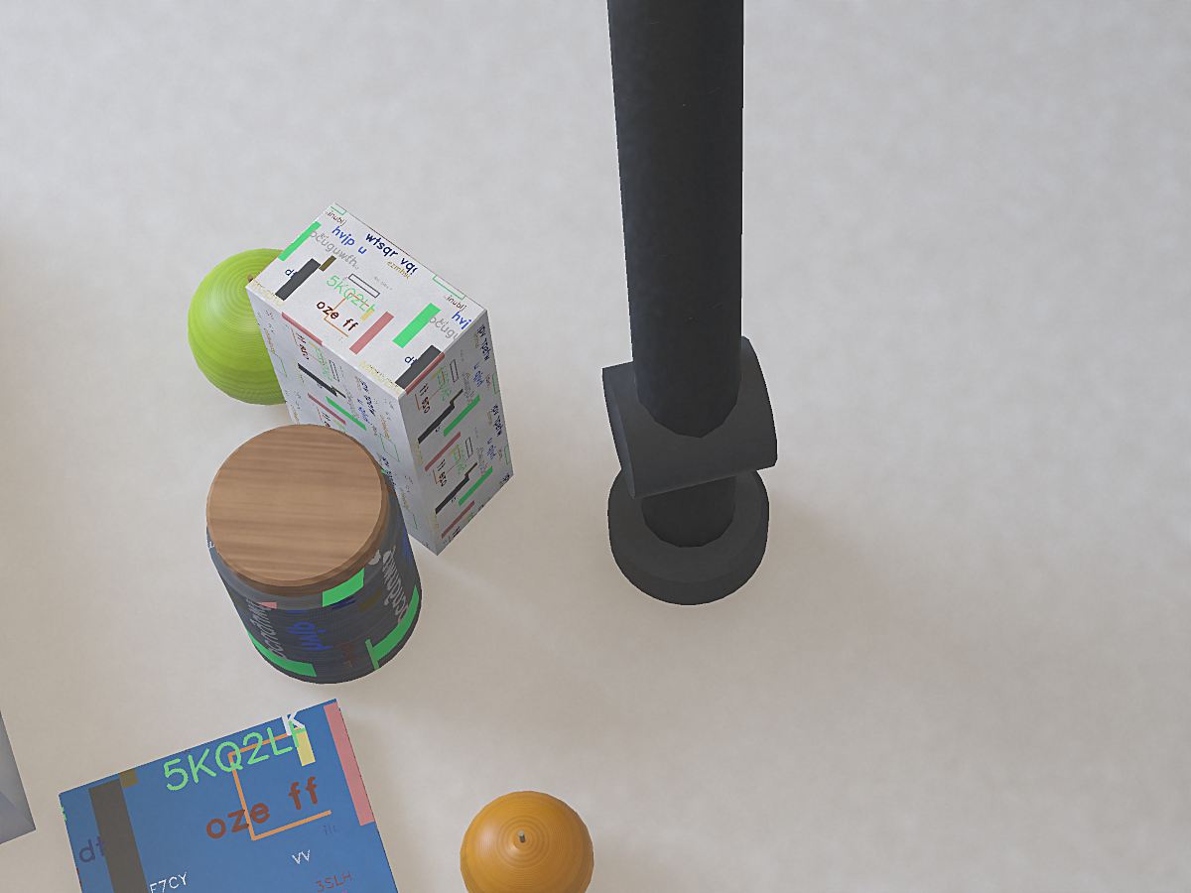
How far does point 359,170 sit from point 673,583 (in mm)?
313

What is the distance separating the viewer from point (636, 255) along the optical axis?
785 millimetres

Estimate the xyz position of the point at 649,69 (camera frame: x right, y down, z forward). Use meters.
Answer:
(0.018, -0.126, 0.688)

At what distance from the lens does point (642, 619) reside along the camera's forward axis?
995 millimetres

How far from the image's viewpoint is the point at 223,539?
897mm

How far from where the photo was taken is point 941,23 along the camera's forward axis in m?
1.158

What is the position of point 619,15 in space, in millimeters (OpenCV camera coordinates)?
(8, -142, 676)

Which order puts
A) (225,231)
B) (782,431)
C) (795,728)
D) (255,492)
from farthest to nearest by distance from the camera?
1. (225,231)
2. (782,431)
3. (795,728)
4. (255,492)

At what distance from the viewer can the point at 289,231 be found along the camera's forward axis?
3.638ft

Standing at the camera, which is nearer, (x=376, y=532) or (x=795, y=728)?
(x=376, y=532)

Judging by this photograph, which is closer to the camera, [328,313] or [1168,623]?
[328,313]

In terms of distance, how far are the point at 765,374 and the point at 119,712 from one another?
363mm

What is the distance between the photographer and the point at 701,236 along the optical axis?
30.01 inches

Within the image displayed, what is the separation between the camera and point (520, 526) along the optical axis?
102.1cm

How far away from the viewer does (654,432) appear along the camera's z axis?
0.876 m

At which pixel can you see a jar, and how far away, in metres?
(314,553), 0.892 metres

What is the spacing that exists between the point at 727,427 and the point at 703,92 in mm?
216

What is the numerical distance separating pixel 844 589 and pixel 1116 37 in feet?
1.231
